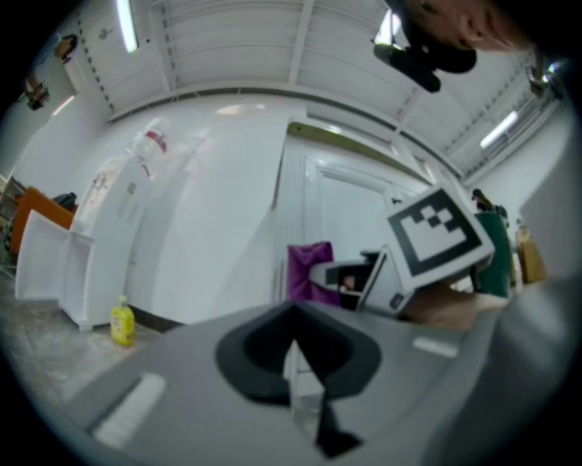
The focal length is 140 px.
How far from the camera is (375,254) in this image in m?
0.098

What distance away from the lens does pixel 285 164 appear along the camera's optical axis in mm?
294

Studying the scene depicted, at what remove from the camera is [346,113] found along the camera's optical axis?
1561 millimetres

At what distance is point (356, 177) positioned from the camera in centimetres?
33.3

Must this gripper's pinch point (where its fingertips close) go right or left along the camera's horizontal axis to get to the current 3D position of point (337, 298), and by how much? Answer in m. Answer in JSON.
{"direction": "right", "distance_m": 0.050}

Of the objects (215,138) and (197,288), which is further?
(215,138)

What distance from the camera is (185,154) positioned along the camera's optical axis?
84.4cm

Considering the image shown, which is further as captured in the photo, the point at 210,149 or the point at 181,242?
the point at 210,149

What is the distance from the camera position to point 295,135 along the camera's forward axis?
34.4cm

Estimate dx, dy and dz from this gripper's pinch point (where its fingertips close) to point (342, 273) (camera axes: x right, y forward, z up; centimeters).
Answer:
(4.3, 2.4, 1.2)

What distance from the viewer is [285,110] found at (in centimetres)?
130.7

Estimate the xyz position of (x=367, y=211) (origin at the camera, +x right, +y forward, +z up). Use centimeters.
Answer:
(18.0, 30.4, 5.2)

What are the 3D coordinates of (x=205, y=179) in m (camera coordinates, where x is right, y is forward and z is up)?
(-0.588, 0.793, 0.359)

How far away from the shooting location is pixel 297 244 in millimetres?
234

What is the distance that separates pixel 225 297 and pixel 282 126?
58.45 inches

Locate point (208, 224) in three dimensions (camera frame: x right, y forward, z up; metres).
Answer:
(-0.471, 0.696, 0.050)

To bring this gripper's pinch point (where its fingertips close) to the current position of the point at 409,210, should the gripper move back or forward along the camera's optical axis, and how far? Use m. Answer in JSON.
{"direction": "back", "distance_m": 0.027}

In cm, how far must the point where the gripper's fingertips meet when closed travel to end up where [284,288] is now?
10.2

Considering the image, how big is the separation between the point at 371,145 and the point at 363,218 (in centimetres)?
28.3

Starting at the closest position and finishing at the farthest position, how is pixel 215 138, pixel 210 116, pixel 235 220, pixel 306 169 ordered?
1. pixel 306 169
2. pixel 235 220
3. pixel 215 138
4. pixel 210 116

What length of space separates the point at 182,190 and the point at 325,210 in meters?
0.946

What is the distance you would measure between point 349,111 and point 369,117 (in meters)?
0.364

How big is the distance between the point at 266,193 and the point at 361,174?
0.615 meters

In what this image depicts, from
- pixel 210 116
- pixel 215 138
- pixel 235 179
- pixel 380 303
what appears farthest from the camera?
pixel 210 116

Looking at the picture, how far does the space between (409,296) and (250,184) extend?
0.923m

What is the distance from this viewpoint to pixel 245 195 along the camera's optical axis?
0.805m

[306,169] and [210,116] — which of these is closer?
[306,169]
